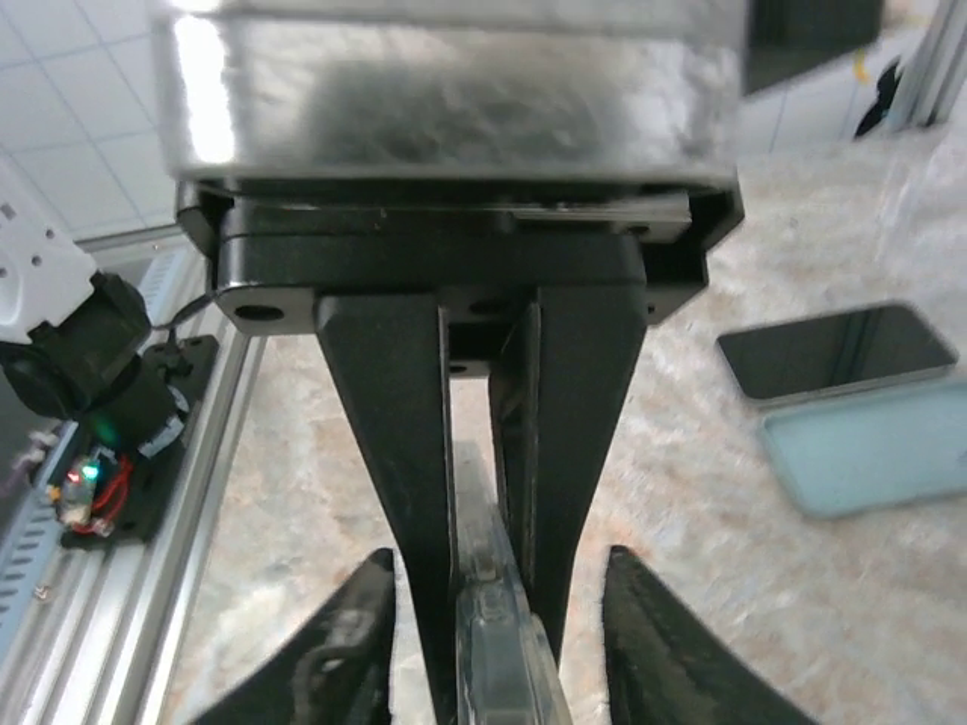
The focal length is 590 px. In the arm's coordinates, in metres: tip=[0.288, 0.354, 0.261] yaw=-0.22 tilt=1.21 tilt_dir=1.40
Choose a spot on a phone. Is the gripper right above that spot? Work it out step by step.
Phone: at (878, 346)
Spot straight below the gripper: (505, 590)
Offset right in the image ~ 0.237 m
Offset up in the image ~ 0.254 m
Image right, in the arm's axes = (cos(yaw), sin(yaw)) = (cos(-0.22), sin(-0.22)) = (0.976, -0.218)
Image up, in the arm's axes = (-sin(yaw), cos(yaw)) = (0.218, 0.976)
Move = offset right * image right + offset up * image up = 0.237 * (0.976, -0.218) + 0.254 * (0.218, 0.976) = (0.287, 0.196) m
Goal = tip + move = (0.288, 0.354) + (0.287, 0.196) = (0.575, 0.550) m
Distance to move = sqrt(0.287**2 + 0.196**2) = 0.348 m
Lined up (within 0.02 m)? 0.348 >= 0.02, so no
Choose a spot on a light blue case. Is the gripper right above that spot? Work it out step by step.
Light blue case: at (887, 446)
Spot straight below the gripper: (505, 590)
Offset right in the image ~ 0.213 m
Offset up in the image ~ 0.177 m
Image right, in the arm's axes = (cos(yaw), sin(yaw)) = (cos(-0.22), sin(-0.22)) = (0.976, -0.218)
Image up, in the arm's axes = (-sin(yaw), cos(yaw)) = (0.218, 0.976)
Move = offset right * image right + offset up * image up = 0.213 * (0.976, -0.218) + 0.177 * (0.218, 0.976) = (0.246, 0.126) m
Goal = tip + move = (0.288, 0.354) + (0.246, 0.126) = (0.534, 0.480) m
Distance to move = sqrt(0.246**2 + 0.126**2) = 0.276 m
Lined up (within 0.02 m)? 0.276 >= 0.02, so no
